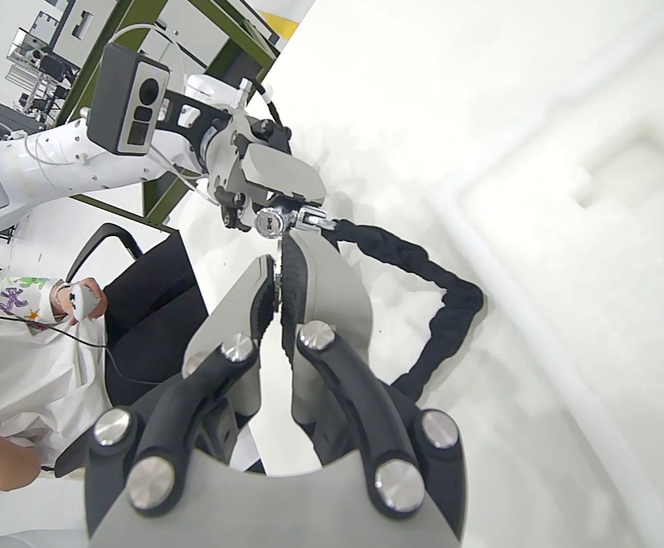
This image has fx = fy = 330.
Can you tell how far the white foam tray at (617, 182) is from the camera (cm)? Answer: 20.3
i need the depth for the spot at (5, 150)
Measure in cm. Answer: 29.7
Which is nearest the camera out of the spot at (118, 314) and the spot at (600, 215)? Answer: spot at (600, 215)
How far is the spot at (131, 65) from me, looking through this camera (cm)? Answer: 18.0
